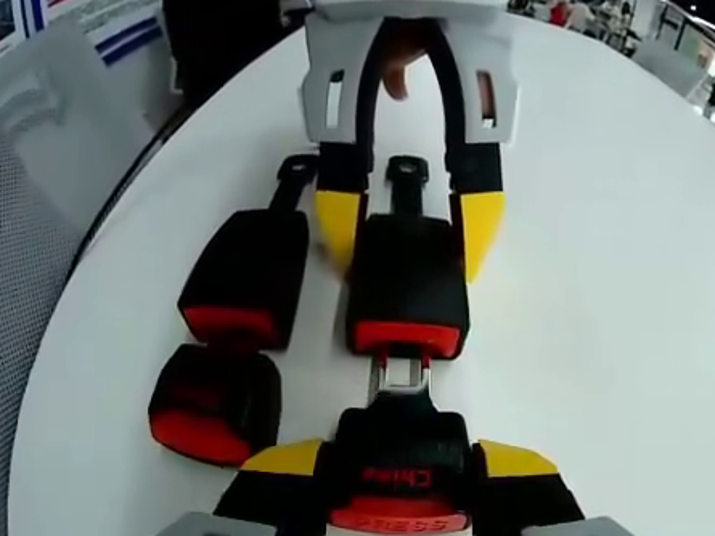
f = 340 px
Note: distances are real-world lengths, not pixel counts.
Can you measure pixel 309,398 to pixel 352,501? No need to be exact. Spell it out. -> Six centimetres.
Does pixel 309,398 lie beyond 20 centimetres of the camera? (yes/no) -> No.
Need depth of pixel 437,174 from the camera. No need to be exact. Spell it out. -> Twenty-five centimetres.
From where this photo was taken, how far away is pixel 338,114? No need to be exact. Spell it out. -> Fifteen centimetres.
Does pixel 439,48 fall at a range of less than 7.9 centimetres from the camera? (yes/no) -> No.
Taking depth into account, what's the distance between pixel 338,114 and pixel 426,87? No need to be exact. Spell it out. -> Twenty-seven centimetres.
Is pixel 351,512 further away from the camera than pixel 426,87? (yes/no) -> No.
